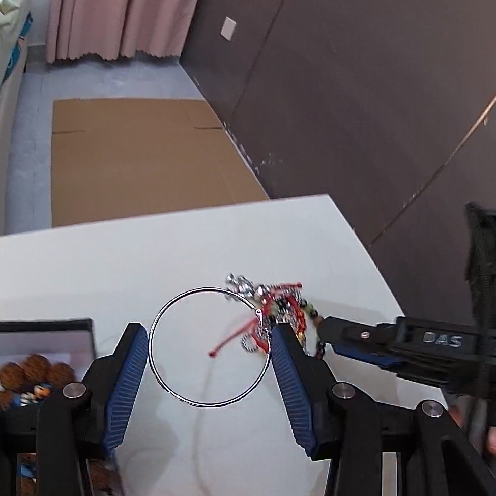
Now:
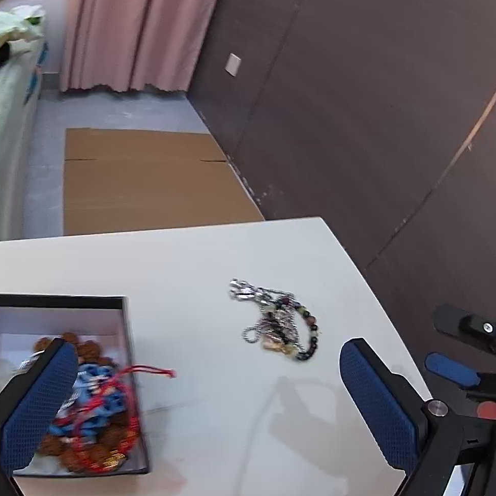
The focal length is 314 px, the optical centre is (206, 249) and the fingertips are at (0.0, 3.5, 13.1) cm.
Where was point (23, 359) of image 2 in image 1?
out of view
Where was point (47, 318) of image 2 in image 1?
[9, 341]
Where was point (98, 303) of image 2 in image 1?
[62, 326]
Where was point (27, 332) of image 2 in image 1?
out of view
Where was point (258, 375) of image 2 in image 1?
[257, 388]
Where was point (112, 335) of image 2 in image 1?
[86, 355]
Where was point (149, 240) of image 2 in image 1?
[136, 234]
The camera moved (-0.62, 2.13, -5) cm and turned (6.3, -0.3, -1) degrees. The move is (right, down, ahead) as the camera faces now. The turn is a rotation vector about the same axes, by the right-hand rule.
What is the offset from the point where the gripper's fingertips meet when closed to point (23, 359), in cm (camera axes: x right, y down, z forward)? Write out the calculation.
Match in image 1: out of view, so can't triangulate
Estimated depth ≈ 20.0 cm
Right of the camera ≈ -14.1 cm
Down from the camera ≈ 8.5 cm
From the fingertips = (right, down, depth) − fingertips = (-14.1, 8.5, 20.0) − (0.0, 3.5, 13.1) = (-14.1, 5.0, 6.9) cm
Would closing now pinch that exact spot? no
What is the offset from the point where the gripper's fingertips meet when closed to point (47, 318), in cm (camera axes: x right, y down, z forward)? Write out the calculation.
Match in image 1: (9, 341)
Lens distortion: too large to triangulate
Estimated depth ≈ 20.0 cm
Right of the camera ≈ -11.4 cm
Down from the camera ≈ 4.9 cm
From the fingertips = (right, down, depth) − fingertips = (-11.4, 4.9, 20.0) − (0.0, 3.5, 13.1) = (-11.4, 1.4, 6.9) cm
Would closing now pinch that exact spot? no
